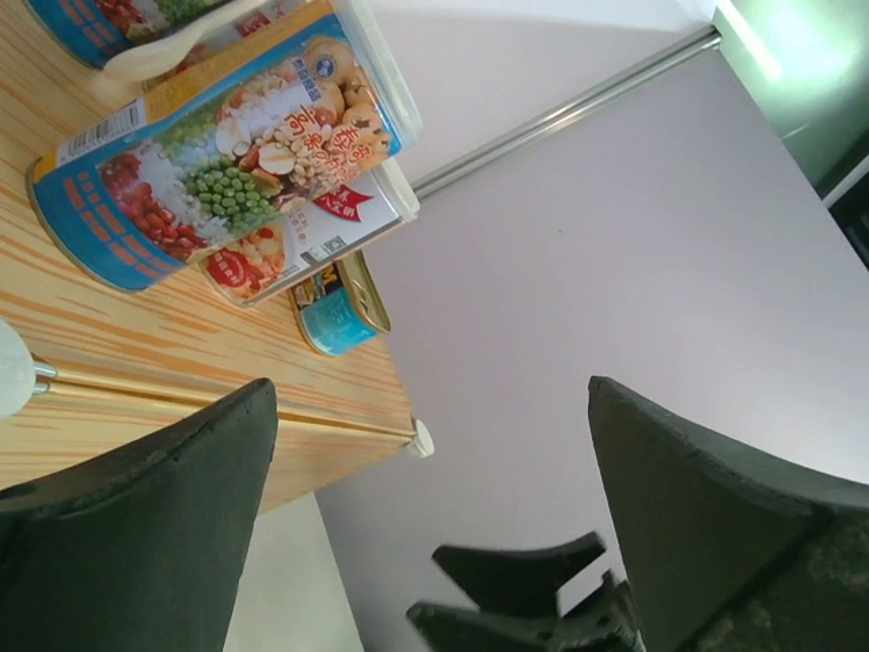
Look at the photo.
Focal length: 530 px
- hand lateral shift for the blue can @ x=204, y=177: 8 centimeters left
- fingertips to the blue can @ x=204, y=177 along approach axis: 9 centimeters
